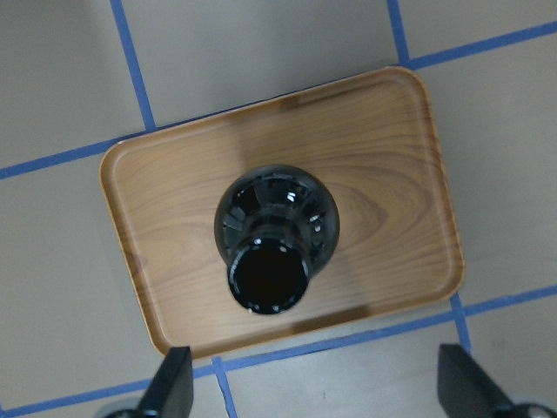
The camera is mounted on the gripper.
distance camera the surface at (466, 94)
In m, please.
0.369 m.
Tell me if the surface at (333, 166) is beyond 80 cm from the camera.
No.
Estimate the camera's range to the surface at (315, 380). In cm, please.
40.6 cm.
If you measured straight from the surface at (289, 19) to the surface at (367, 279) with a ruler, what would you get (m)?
0.253 m.
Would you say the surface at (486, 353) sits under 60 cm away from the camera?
Yes.
